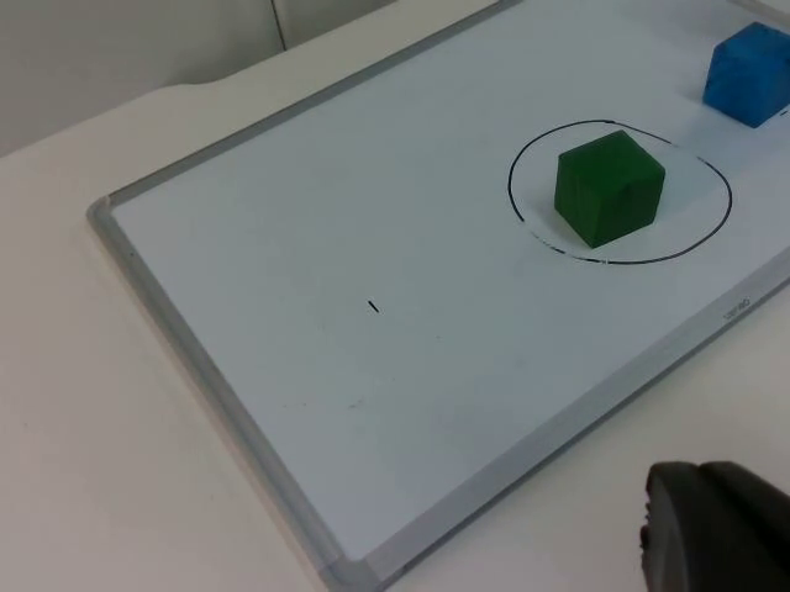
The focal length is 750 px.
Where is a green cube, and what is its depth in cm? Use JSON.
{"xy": [610, 181], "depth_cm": 48.5}
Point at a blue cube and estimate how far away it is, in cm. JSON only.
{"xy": [747, 86], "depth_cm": 56.0}
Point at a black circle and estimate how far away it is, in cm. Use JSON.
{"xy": [668, 258], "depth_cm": 50.4}
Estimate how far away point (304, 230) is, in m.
0.562
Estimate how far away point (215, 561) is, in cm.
40.5
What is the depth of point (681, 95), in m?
0.613
